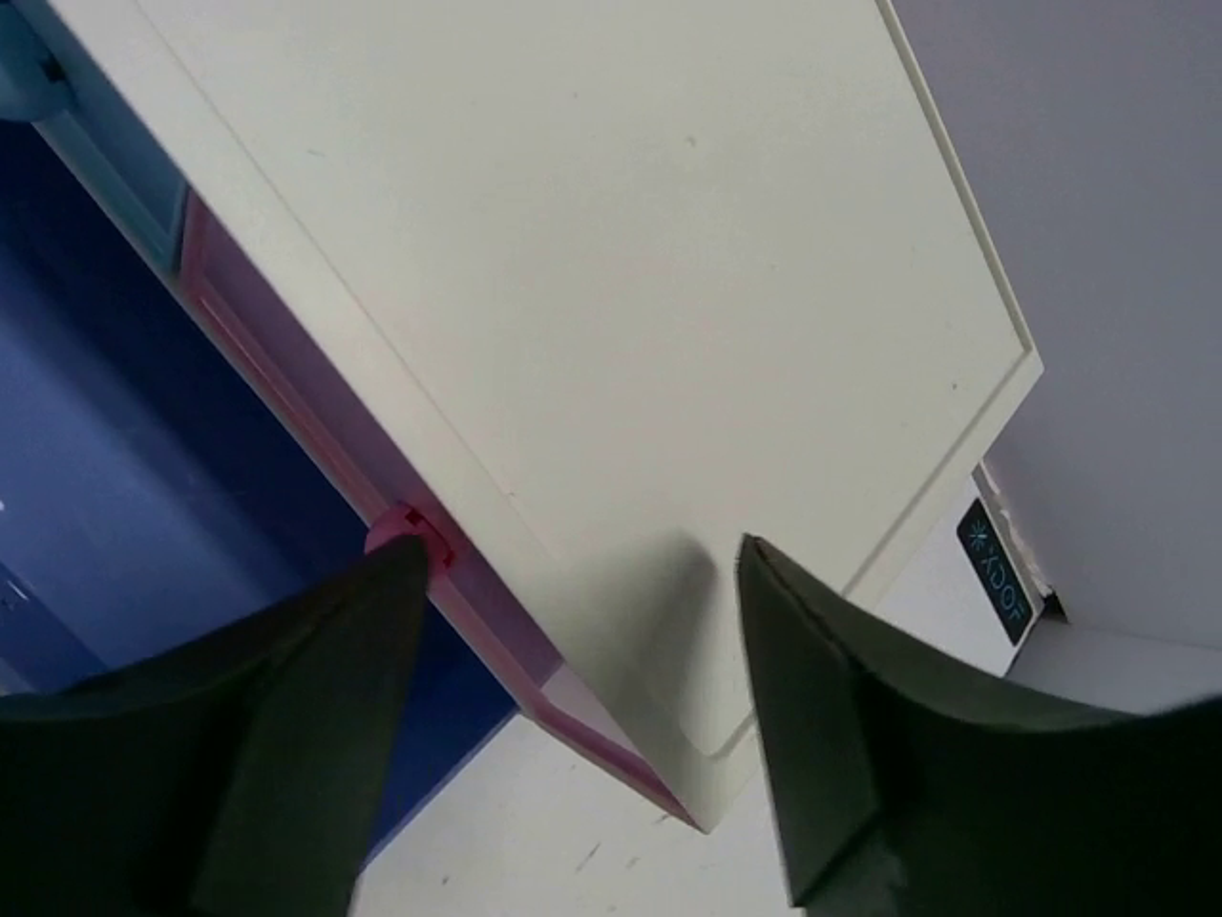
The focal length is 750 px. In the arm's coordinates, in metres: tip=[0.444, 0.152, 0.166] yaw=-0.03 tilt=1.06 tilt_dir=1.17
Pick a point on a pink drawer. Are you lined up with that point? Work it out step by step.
Pink drawer: at (239, 310)
Where the gripper would land if it went straight down: (580, 553)
Error right in the image ~ -0.059 m
Error up in the image ~ 0.048 m
Image right, in the arm's axes = (cos(yaw), sin(yaw)) = (cos(-0.03), sin(-0.03)) = (1.000, -0.030)
Image up, in the arm's axes = (-sin(yaw), cos(yaw)) = (0.030, 1.000)
Move = error right * image right + error up * image up = -0.059 * (1.000, -0.030) + 0.048 * (0.030, 1.000) = (-0.058, 0.050) m
Goal = tip + move = (0.444, 0.152) + (-0.058, 0.050) = (0.386, 0.202) m
Length of the move = sqrt((-0.058)**2 + 0.050**2) = 0.077 m
Lined up (within 0.02 m)? 0.077 >= 0.02, so no
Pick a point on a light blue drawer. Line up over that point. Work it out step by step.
Light blue drawer: at (100, 134)
Where the gripper would land if it went straight down: (580, 553)
Error right in the image ~ -0.084 m
Error up in the image ~ 0.076 m
Image right, in the arm's axes = (cos(yaw), sin(yaw)) = (cos(-0.03), sin(-0.03)) = (1.000, -0.030)
Image up, in the arm's axes = (-sin(yaw), cos(yaw)) = (0.030, 1.000)
Move = error right * image right + error up * image up = -0.084 * (1.000, -0.030) + 0.076 * (0.030, 1.000) = (-0.082, 0.079) m
Goal = tip + move = (0.444, 0.152) + (-0.082, 0.079) = (0.362, 0.231) m
Length of the move = sqrt((-0.082)**2 + 0.079**2) = 0.114 m
Lined up to begin with (within 0.02 m)? 0.114 >= 0.02, so no
